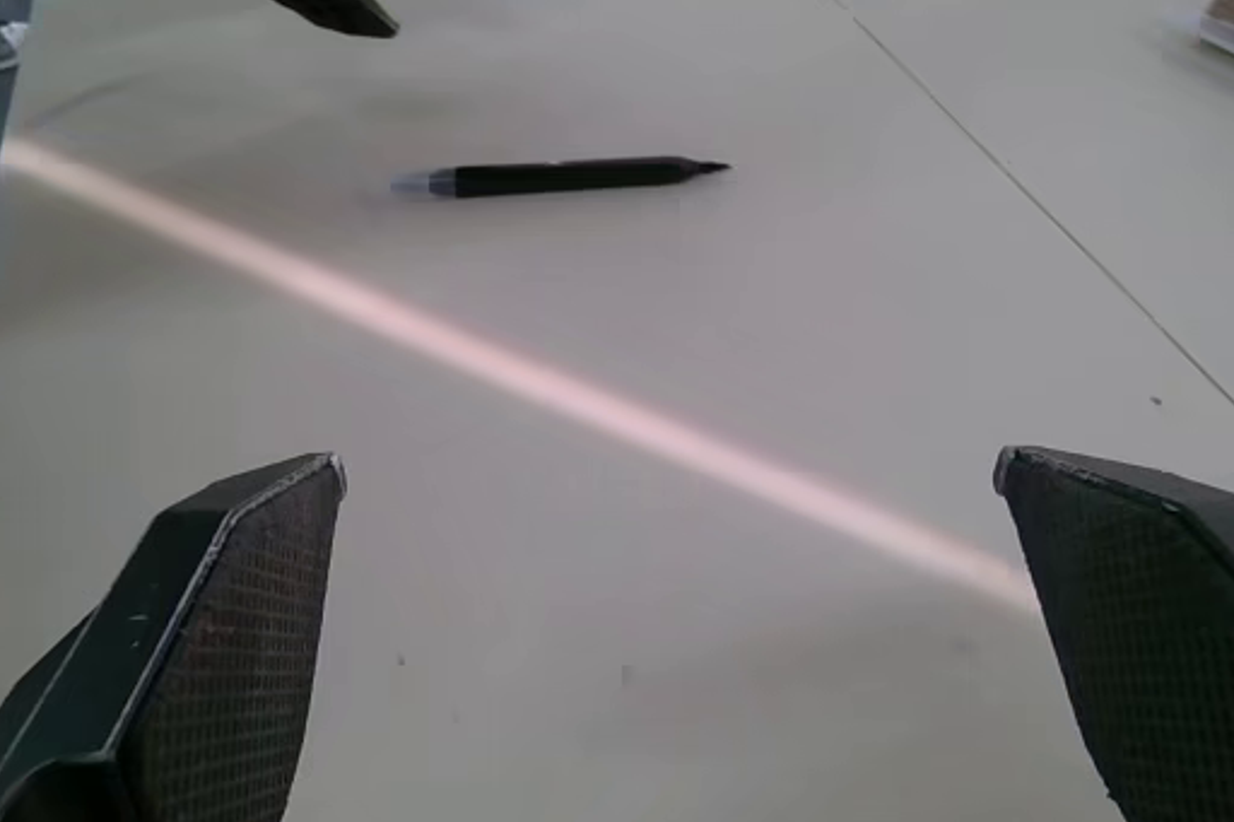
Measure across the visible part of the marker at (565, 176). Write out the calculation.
True size ≈ 13.1 cm
Edge pixels: (394, 186), (728, 167)
Apparent size = √((728 - 394)² + (186 - 167)²) = 335 px
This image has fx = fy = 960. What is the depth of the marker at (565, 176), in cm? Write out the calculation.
Depth = focal length · true size / apparent size = 960 · 13.1 / 335 = 37.5 cm
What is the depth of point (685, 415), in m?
0.294
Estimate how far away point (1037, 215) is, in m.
0.350
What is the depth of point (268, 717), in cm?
7.9
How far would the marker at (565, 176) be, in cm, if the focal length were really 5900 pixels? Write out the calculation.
Depth = focal length · true size / apparent size = 5900 · 13.1 / 335 = 230.7 cm
